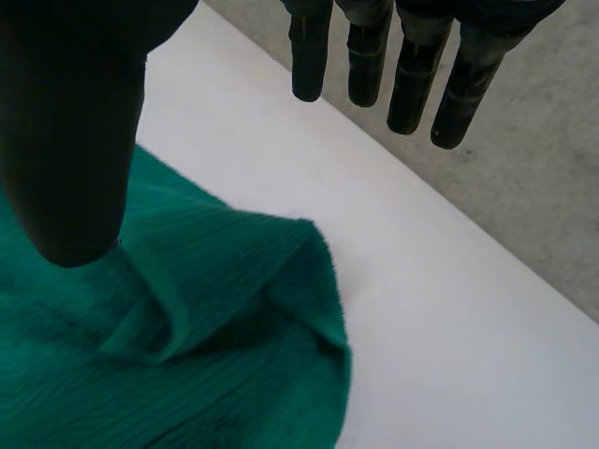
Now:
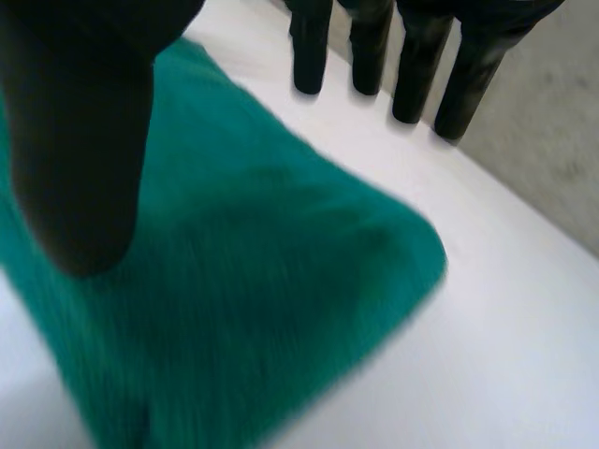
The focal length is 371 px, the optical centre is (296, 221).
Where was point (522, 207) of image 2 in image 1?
[423, 189]
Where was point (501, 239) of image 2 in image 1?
[391, 230]
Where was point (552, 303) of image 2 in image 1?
[431, 289]
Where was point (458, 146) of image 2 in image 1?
[366, 130]
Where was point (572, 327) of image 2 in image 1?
[445, 311]
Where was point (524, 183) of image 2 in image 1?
[426, 165]
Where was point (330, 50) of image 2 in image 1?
[238, 32]
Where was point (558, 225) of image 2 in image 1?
[456, 204]
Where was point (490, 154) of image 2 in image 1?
[396, 138]
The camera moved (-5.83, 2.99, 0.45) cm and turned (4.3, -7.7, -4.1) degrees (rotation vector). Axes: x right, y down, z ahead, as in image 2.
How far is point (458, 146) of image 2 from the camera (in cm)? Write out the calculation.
Match in image 1: (366, 130)
Lens distortion: small
Without the rotation = (366, 130) rotated by (-4.3, 7.7, 4.1) degrees = (423, 163)
Parallax in x = 423 - 458 = -35 px
Pixels from centre = 423 - 296 = 127 px
Depth = (focal length × move right - pixels from centre × move ahead) / parallax = (371 × (-5.83) - 127 × 0.45) / (-35) = (-2162.93 - 57.15) / (-35) = -2220.08 / (-35) = 63.4 cm
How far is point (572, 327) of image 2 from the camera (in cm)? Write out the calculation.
Match in image 1: (445, 311)
Lens distortion: small
Without the rotation = (445, 311) rotated by (-4.3, 7.7, 4.1) degrees = (502, 362)
Parallax in x = 502 - 572 = -70 px
Pixels from centre = 502 - 296 = 206 px
Depth = (focal length × move right - pixels from centre × move ahead) / parallax = (371 × (-5.83) - 206 × 0.45) / (-70) = (-2162.93 - 92.7) / (-70) = -2255.63 / (-70) = 32.2 cm
